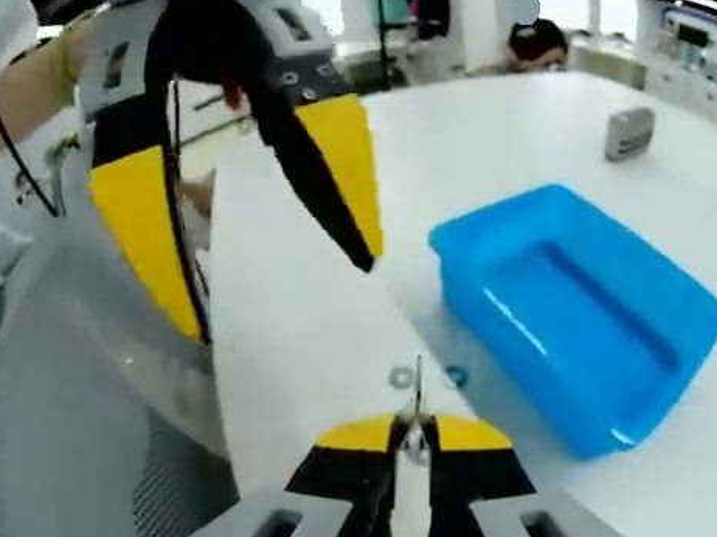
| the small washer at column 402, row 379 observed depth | 186 mm |
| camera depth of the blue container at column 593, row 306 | 182 mm |
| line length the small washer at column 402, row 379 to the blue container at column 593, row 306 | 139 mm |
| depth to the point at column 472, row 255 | 218 mm |
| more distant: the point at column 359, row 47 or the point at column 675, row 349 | the point at column 359, row 47 |
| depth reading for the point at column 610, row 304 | 177 mm |
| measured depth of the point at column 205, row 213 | 919 mm |
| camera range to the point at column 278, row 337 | 228 mm |
